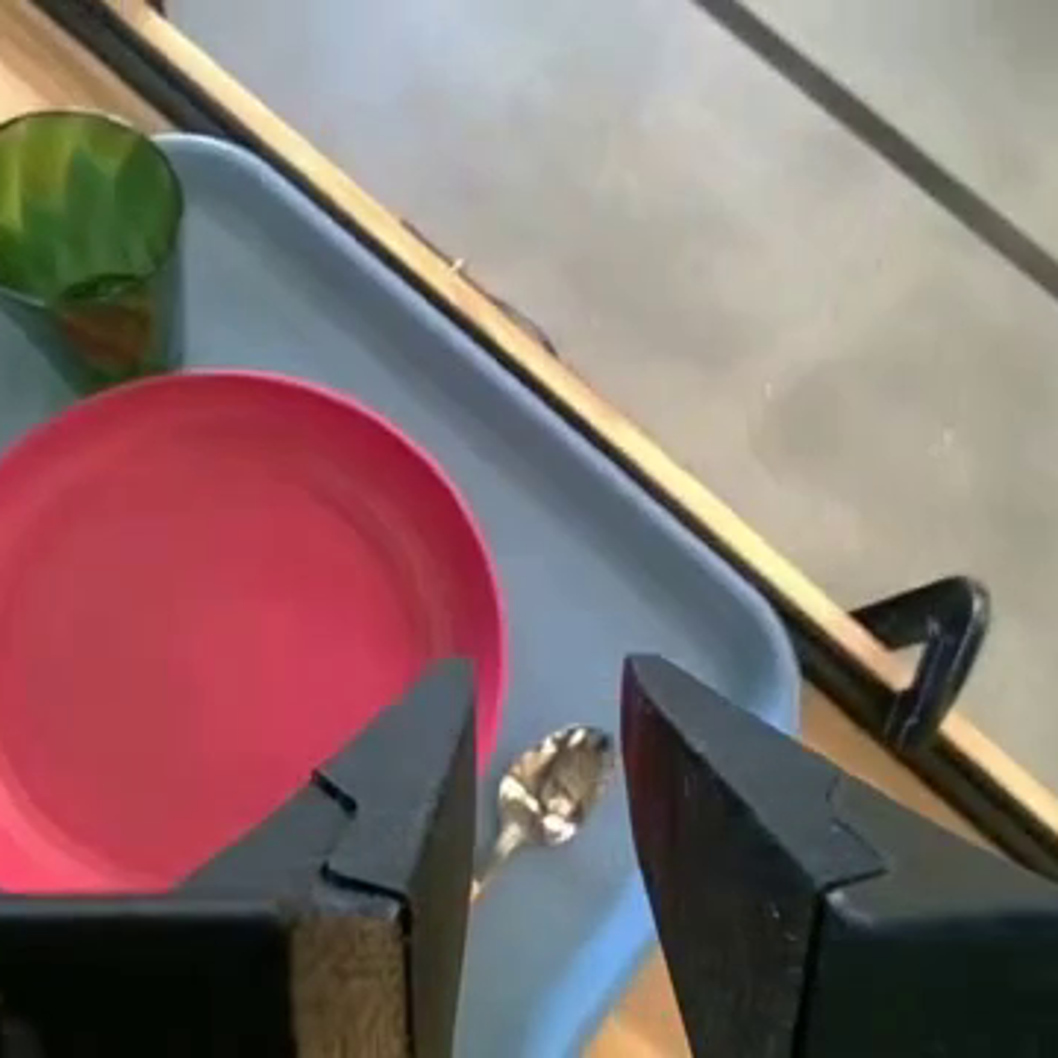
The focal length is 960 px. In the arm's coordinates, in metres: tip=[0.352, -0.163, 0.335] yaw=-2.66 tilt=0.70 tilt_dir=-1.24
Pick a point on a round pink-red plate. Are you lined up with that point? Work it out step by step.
Round pink-red plate: pixel (204, 574)
Going straight down, the gripper lands at: (390, 813)
Offset right in the image ≈ -0.089 m
Offset up in the image ≈ 0.105 m
Image right, in the arm's axes = (cos(yaw), sin(yaw)) = (cos(-2.66), sin(-2.66)) = (-0.886, -0.463)
Image up, in the arm's axes = (-sin(yaw), cos(yaw)) = (0.463, -0.886)
Move = offset right × image right + offset up × image up = -0.089 × (-0.886, -0.463) + 0.105 × (0.463, -0.886) = (0.127, -0.052) m
New position = tip + move = (0.352, -0.163) + (0.127, -0.052) = (0.479, -0.215) m
Length of the move = √(0.127² + (-0.052)²) = 0.137 m
Lined up (within 0.02 m)? 0.137 ≥ 0.02, so no
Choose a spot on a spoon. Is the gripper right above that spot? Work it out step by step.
Spoon: pixel (556, 777)
Going straight down, the gripper lands at: (390, 813)
Offset right in the image ≈ 0.073 m
Offset up in the image ≈ 0.017 m
Image right, in the arm's axes = (cos(yaw), sin(yaw)) = (cos(-2.66), sin(-2.66)) = (-0.886, -0.463)
Image up, in the arm's axes = (-sin(yaw), cos(yaw)) = (0.463, -0.886)
Move = offset right × image right + offset up × image up = 0.073 × (-0.886, -0.463) + 0.017 × (0.463, -0.886) = (-0.057, -0.049) m
New position = tip + move = (0.352, -0.163) + (-0.057, -0.049) = (0.295, -0.212) m
Length of the move = √((-0.057)² + (-0.049)²) = 0.075 m
Lined up (within 0.02 m)? 0.075 ≥ 0.02, so no
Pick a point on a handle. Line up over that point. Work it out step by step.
Handle: pixel (930, 618)
Going straight down, the gripper lands at: (390, 813)
Offset right in the image ≈ 0.272 m
Offset up in the image ≈ 0.098 m
Image right, in the arm's axes = (cos(yaw), sin(yaw)) = (cos(-2.66), sin(-2.66)) = (-0.886, -0.463)
Image up, in the arm's axes = (-sin(yaw), cos(yaw)) = (0.463, -0.886)
Move = offset right × image right + offset up × image up = 0.272 × (-0.886, -0.463) + 0.098 × (0.463, -0.886) = (-0.196, -0.213) m
New position = tip + move = (0.352, -0.163) + (-0.196, -0.213) = (0.156, -0.376) m
Length of the move = √((-0.196)² + (-0.213)²) = 0.289 m
Lined up to begin with (within 0.02 m)? 0.289 ≥ 0.02, so no
